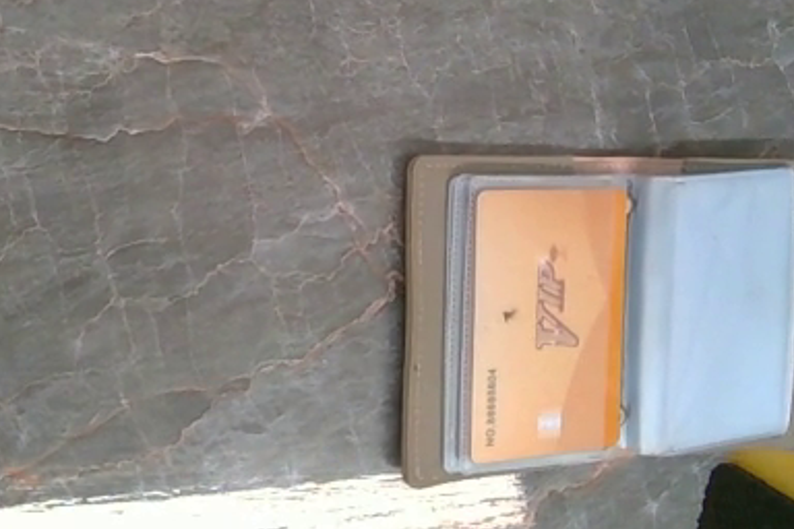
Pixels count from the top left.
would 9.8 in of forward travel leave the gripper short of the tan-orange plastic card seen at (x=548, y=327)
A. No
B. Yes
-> A. No
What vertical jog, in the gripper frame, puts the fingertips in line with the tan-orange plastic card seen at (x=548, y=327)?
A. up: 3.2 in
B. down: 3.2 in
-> B. down: 3.2 in
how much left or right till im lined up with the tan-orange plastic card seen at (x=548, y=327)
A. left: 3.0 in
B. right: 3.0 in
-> B. right: 3.0 in
